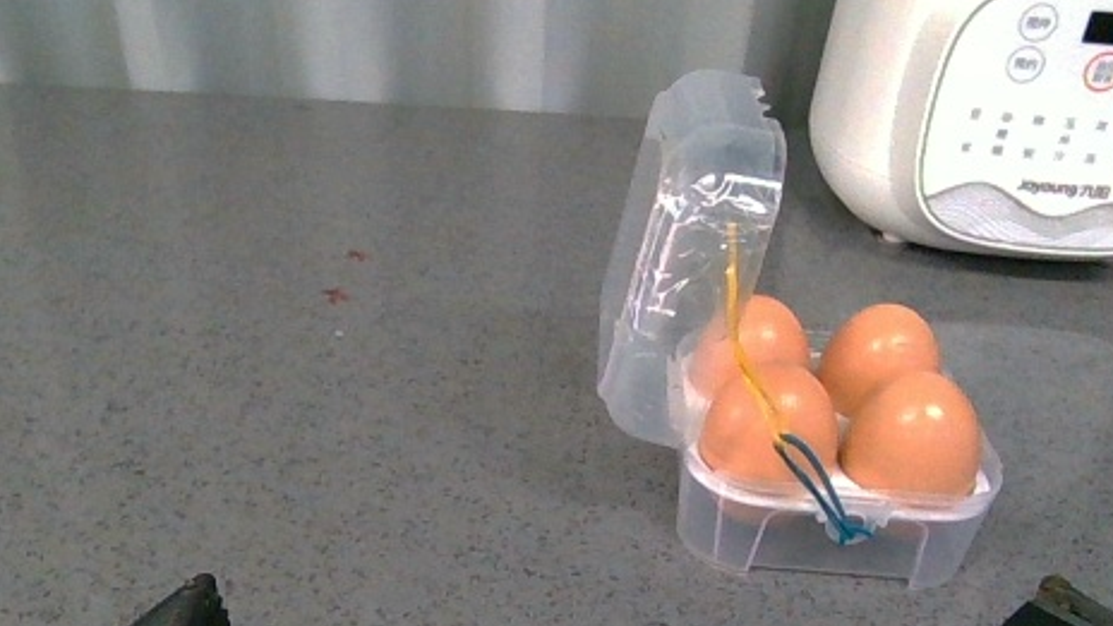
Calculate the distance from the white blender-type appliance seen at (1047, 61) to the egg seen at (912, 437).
I get 280mm.
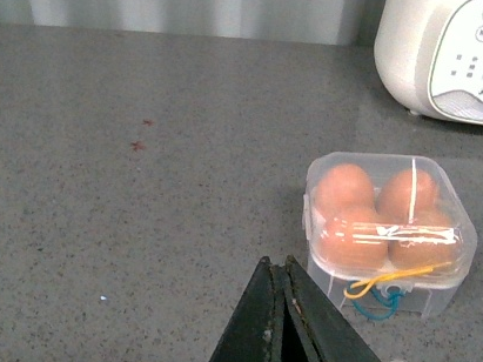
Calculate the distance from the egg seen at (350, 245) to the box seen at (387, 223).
I get 29mm.
